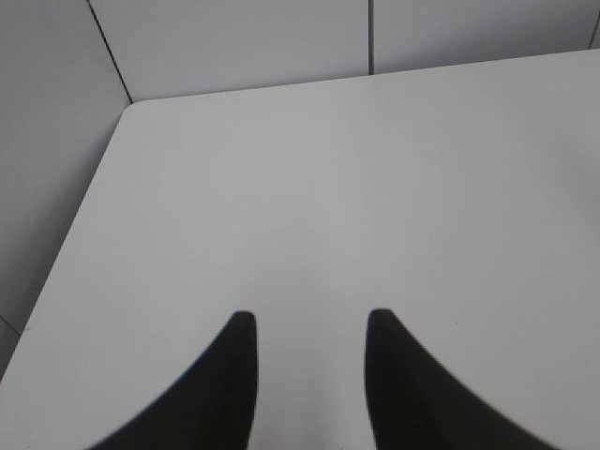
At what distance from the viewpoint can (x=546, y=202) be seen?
1.556ft

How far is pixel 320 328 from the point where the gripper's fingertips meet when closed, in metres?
0.290

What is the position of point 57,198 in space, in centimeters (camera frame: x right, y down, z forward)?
(-29.0, -1.4, 55.7)

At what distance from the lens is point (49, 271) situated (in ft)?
1.758

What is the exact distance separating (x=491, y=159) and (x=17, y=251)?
527mm

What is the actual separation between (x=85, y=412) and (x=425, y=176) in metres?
0.402

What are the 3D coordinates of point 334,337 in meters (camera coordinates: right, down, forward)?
(0.029, 0.109, 0.394)

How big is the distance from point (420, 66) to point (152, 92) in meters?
0.416

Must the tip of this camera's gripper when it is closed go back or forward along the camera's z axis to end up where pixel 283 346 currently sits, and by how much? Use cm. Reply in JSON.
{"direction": "forward", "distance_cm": 27.3}

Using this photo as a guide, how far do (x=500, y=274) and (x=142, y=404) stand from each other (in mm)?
326

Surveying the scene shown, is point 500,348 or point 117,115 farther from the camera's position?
point 117,115

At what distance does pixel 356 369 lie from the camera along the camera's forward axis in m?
0.371

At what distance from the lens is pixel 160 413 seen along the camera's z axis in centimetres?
7.5

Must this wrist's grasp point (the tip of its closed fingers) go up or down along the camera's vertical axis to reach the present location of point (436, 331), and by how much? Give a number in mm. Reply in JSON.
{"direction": "down", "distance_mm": 70}

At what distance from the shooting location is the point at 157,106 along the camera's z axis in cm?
71.2

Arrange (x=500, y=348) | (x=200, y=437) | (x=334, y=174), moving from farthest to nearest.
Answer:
1. (x=334, y=174)
2. (x=500, y=348)
3. (x=200, y=437)

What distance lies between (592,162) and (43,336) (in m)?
0.587

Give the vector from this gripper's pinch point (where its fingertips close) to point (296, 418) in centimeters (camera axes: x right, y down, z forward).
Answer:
(-0.5, 12.6, 22.9)

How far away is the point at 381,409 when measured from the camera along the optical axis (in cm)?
10.3

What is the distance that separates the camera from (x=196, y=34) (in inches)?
26.04

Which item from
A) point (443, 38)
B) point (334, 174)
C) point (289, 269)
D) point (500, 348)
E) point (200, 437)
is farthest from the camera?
point (443, 38)

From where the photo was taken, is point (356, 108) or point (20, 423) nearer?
point (20, 423)

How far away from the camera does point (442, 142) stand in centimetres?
56.3

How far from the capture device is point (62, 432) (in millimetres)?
362

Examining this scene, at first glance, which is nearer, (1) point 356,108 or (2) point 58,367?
(2) point 58,367

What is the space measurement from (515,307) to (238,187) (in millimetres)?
320

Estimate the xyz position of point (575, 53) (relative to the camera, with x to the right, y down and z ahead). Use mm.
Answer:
(398, -225, 672)
